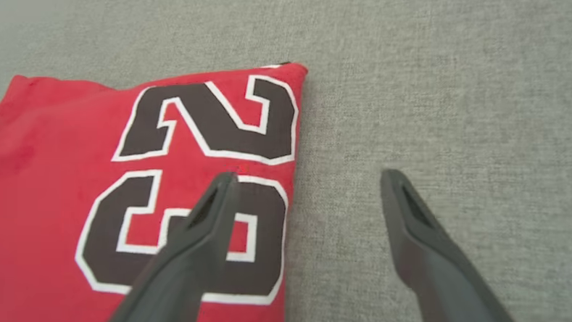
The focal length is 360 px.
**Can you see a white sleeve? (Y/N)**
N

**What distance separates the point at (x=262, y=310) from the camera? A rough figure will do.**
Its depth is about 115 millimeters.

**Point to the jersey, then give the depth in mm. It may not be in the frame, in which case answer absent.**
(x=48, y=227), 147 millimeters

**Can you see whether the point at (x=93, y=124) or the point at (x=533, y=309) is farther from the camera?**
I think the point at (x=93, y=124).

